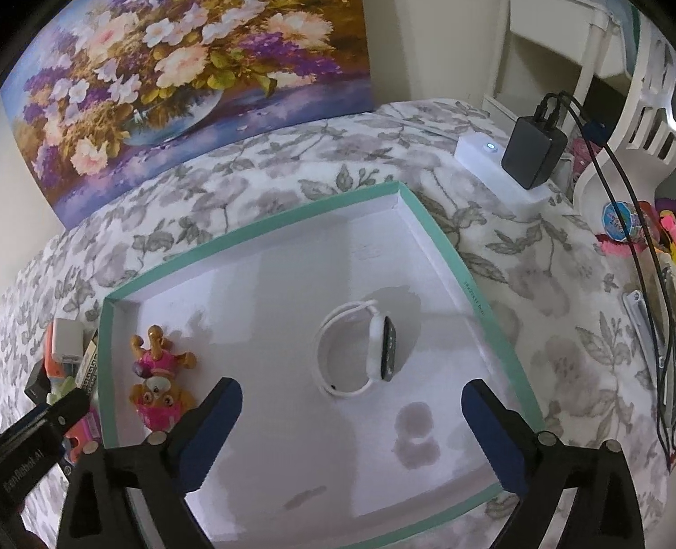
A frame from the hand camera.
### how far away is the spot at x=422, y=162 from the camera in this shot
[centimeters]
27.7 centimeters

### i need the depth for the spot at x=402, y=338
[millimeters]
178 millimeters

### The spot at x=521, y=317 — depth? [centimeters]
17.8 centimeters

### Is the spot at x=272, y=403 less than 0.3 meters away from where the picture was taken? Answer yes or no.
yes

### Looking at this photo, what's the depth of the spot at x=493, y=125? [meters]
0.335 meters

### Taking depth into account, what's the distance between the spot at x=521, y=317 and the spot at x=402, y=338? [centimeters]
10.0 centimeters

